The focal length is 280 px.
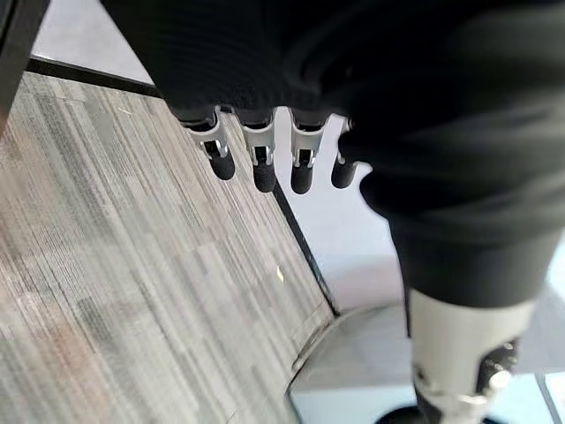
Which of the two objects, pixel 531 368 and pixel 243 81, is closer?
pixel 243 81

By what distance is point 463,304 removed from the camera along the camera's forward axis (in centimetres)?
6.3

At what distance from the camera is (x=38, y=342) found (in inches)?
18.33

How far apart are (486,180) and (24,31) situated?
9.71 inches

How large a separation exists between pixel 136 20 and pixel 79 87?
3.092 ft

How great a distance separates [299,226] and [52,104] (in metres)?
0.898

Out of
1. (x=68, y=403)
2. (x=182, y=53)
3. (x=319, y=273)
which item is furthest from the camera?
(x=319, y=273)

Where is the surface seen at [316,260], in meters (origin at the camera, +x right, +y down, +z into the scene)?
(0.122, 0.140, 1.233)

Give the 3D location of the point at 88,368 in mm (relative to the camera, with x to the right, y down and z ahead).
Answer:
(-369, 257, 505)

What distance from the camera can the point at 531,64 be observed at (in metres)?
0.037

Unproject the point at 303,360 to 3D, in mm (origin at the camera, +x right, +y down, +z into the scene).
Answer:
(47, 454, 949)

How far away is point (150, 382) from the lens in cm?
57.5

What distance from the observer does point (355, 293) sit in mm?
1183

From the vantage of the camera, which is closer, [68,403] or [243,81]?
[243,81]

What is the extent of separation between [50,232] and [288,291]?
0.732 meters

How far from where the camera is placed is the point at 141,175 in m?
0.784

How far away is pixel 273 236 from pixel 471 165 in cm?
109.7

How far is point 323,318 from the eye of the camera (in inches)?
45.58

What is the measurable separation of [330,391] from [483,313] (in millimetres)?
825

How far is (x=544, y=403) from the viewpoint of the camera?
0.526 m

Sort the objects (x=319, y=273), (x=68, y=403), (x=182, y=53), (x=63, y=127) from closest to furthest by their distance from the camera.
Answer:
(x=182, y=53) → (x=68, y=403) → (x=63, y=127) → (x=319, y=273)

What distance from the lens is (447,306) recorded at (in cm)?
6.8
